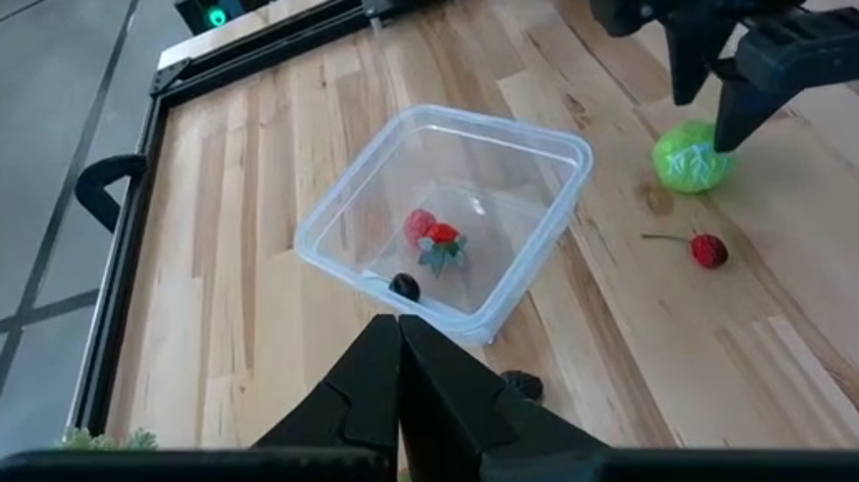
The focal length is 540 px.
- camera depth of the bright green ball at pixel (693, 168): 35.9cm
- required lateral move for the red strawberry at pixel (421, 220): Right
- end effector lateral offset to the bright green ball at pixel (693, 168): Right 21.6cm
- the red strawberry at pixel (421, 220) distance from viewpoint: 44.6cm
